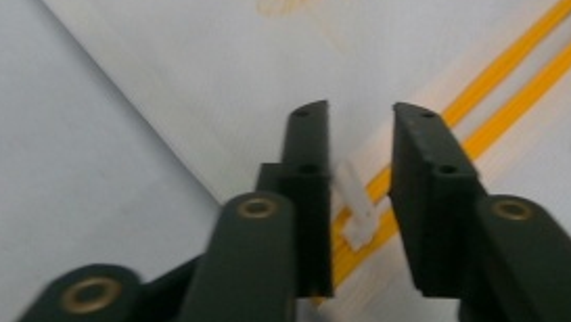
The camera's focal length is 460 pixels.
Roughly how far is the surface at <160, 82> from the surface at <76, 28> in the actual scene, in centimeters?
About 3.2cm.
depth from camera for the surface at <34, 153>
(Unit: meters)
Roughly 0.128m from the viewpoint.
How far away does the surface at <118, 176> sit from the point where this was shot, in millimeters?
I'd say 126mm.
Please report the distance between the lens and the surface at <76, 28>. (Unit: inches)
Close to 5.6in.
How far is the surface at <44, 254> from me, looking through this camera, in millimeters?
The depth is 118mm.
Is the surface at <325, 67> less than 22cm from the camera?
yes
